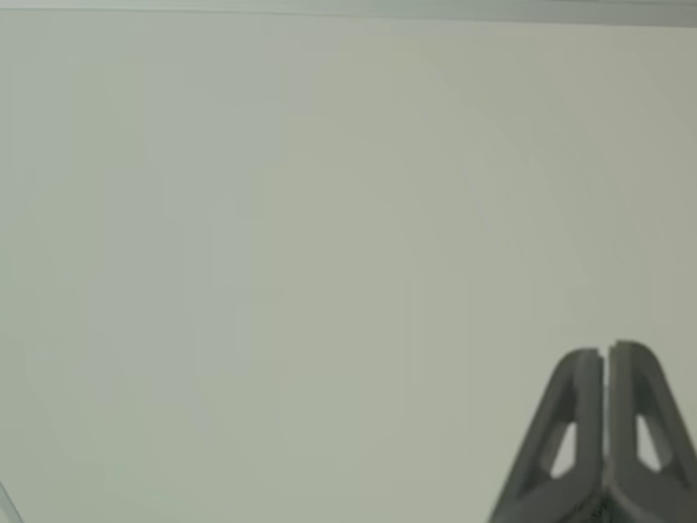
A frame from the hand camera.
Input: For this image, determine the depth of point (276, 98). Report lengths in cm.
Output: 78.8 centimetres, roughly.
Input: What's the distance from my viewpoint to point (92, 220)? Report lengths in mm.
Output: Its depth is about 913 millimetres.
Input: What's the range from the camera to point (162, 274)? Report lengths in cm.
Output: About 92.5 centimetres from the camera.
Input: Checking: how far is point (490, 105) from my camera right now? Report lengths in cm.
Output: About 72.7 centimetres from the camera.
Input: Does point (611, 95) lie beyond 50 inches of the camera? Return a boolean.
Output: False
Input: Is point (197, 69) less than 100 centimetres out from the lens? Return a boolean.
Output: True
